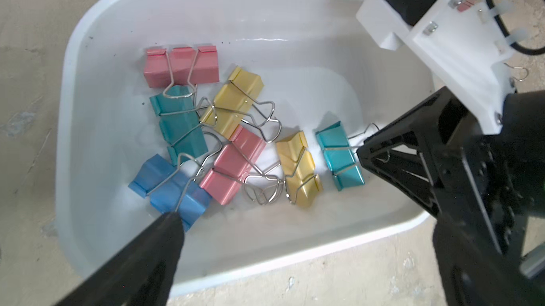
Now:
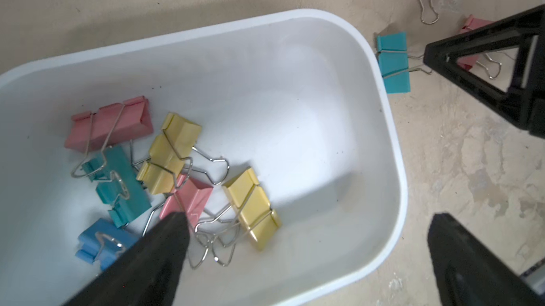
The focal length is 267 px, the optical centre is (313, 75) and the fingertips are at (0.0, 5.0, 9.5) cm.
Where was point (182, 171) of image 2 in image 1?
[240, 123]
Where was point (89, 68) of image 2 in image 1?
[190, 0]
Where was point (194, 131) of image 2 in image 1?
[259, 86]
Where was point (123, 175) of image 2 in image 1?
[189, 115]
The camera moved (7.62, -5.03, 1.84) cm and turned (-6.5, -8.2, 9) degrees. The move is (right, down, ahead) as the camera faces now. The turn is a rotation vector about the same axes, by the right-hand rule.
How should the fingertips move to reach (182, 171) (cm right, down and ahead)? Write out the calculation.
In image 1: (240, 123)
Lens distortion: small
Corrected for the turn = (240, 123) rotated by (6.5, 8.2, -9) degrees = (286, 99)
Parallax in x = 286 - 182 = 104 px
Pixels from centre = 286 - 313 = -27 px
Depth = (focal length * move right - pixels from centre * move ahead) / parallax = (267 * 7.62 - (-27) * 1.84) / 104 = (2034.54 - (-49.68)) / 104 = 2084.22 / 104 = 20.0 cm
Right of the camera ~ -9.7 cm
Down from the camera ~ 6.8 cm
From the fingertips = (right, down, depth) - fingertips = (-9.7, 6.8, 20.0) - (0.0, 5.0, 9.5) = (-9.7, 1.8, 10.5) cm
Between the fingers? no
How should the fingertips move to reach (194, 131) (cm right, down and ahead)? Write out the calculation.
In image 1: (259, 86)
Lens distortion: small
Corrected for the turn = (259, 86) rotated by (6.5, 8.2, -9) degrees = (298, 61)
Parallax in x = 298 - 194 = 104 px
Pixels from centre = 298 - 313 = -15 px
Depth = (focal length * move right - pixels from centre * move ahead) / parallax = (267 * 7.62 - (-15) * 1.84) / 104 = (2034.54 - (-27.6)) / 104 = 2062.14 / 104 = 19.8 cm
Right of the camera ~ -8.8 cm
Down from the camera ~ 3.9 cm
From the fingertips = (right, down, depth) - fingertips = (-8.8, 3.9, 19.8) - (0.0, 5.0, 9.5) = (-8.8, -1.1, 10.3) cm
Between the fingers? no
